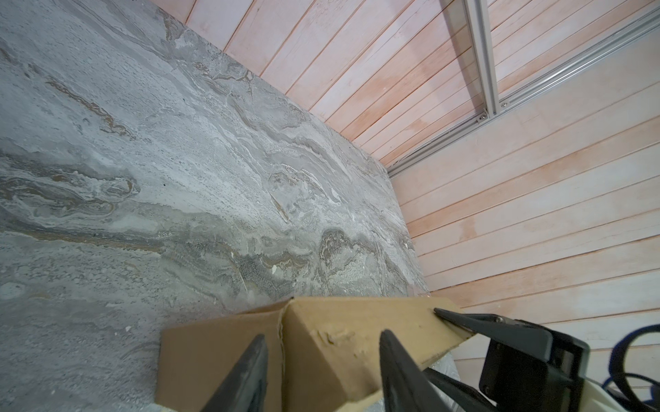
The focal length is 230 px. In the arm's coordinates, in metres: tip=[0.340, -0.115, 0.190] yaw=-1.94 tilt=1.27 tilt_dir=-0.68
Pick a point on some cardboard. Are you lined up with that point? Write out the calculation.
Cardboard: at (321, 333)
Going straight down, the gripper lands at: (315, 347)
Error right in the picture ≈ 0.004 m
Error up in the picture ≈ 0.006 m
Picture right, in the arm's axes = (cos(yaw), sin(yaw)) = (cos(-1.94), sin(-1.94)) = (-0.361, -0.933)
Picture up, in the arm's axes = (-sin(yaw), cos(yaw)) = (0.933, -0.361)
Move = error right × picture right + error up × picture up = 0.004 × (-0.361, -0.933) + 0.006 × (0.933, -0.361) = (0.004, -0.006) m
New position = tip + move = (0.340, -0.115) + (0.004, -0.006) = (0.344, -0.121) m
Distance to move = √(0.004² + (-0.006)²) = 0.007 m
Lined up (within 0.02 m)? 0.007 < 0.02, so yes
